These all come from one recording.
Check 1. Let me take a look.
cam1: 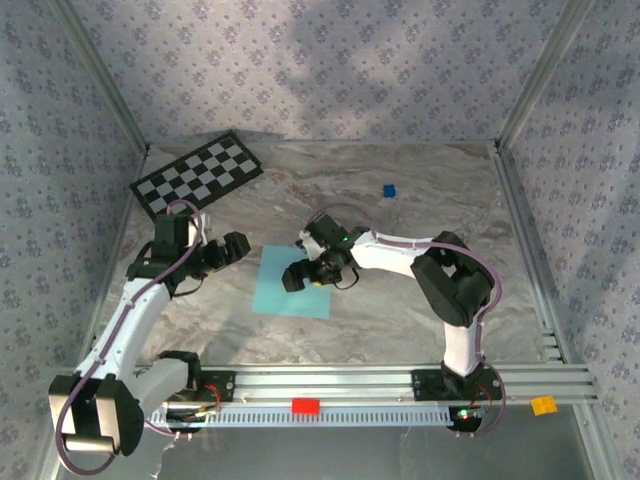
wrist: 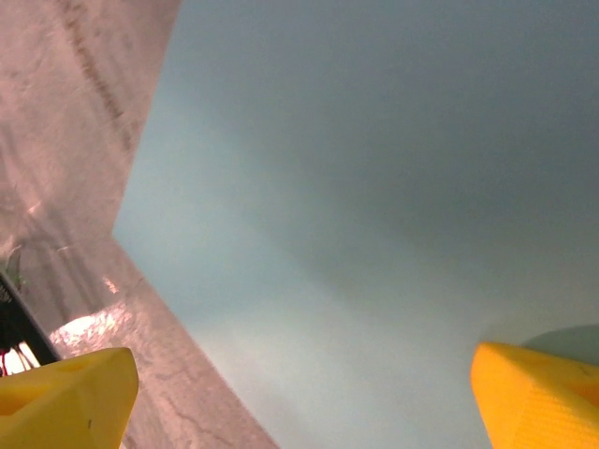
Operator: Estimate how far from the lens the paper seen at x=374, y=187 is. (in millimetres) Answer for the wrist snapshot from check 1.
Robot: 103 mm.
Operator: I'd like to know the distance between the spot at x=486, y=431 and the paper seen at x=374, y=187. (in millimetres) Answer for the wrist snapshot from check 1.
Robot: 73 mm.
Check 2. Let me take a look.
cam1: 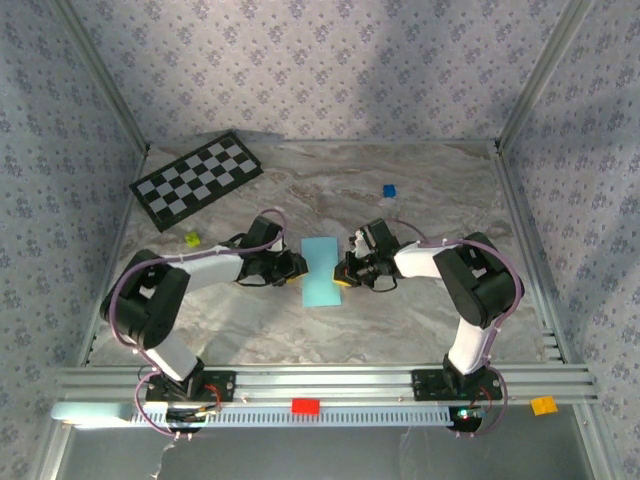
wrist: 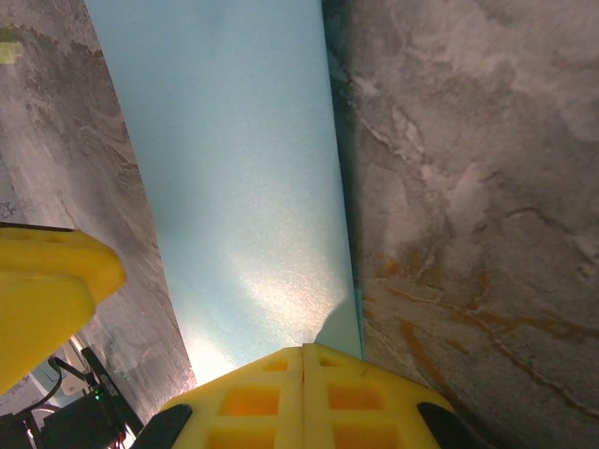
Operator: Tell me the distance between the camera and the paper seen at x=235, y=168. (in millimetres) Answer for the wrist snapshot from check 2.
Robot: 89 mm.
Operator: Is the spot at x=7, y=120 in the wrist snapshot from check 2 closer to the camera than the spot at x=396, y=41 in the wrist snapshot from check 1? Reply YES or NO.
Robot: NO.
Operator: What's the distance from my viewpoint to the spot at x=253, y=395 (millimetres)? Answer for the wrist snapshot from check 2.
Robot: 72 mm.
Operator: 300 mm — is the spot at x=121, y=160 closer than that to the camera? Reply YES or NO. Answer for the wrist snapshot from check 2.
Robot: YES.
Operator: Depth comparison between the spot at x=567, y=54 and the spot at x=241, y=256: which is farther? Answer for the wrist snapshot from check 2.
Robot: The spot at x=241, y=256.
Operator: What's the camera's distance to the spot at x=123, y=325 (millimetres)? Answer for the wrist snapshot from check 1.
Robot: 199 mm.
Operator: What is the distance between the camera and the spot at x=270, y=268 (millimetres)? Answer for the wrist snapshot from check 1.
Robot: 131 mm.
